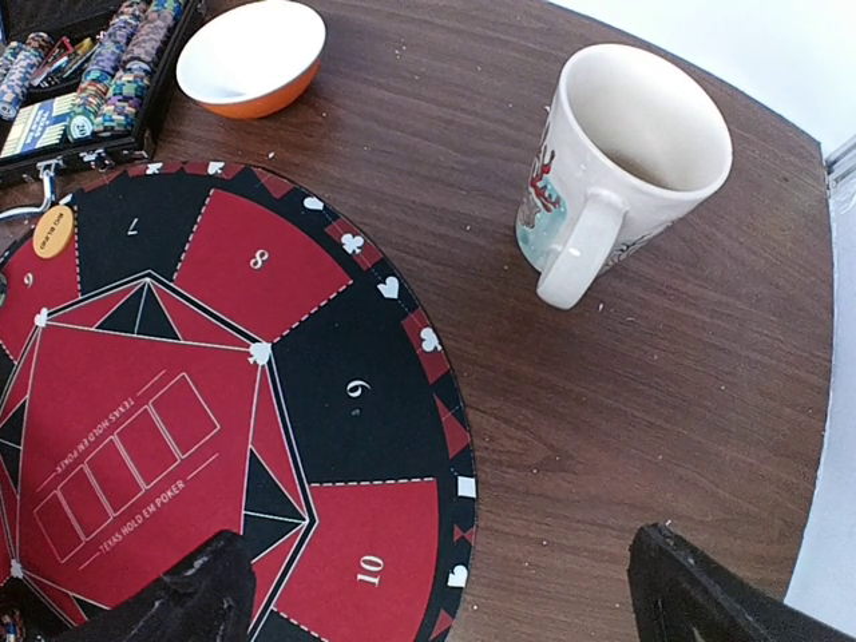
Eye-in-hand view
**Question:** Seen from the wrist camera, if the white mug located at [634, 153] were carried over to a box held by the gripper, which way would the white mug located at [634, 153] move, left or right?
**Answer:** left

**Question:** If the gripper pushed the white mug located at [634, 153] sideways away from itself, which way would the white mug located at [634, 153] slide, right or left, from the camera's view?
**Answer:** right

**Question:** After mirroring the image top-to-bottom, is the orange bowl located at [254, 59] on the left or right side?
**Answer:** left

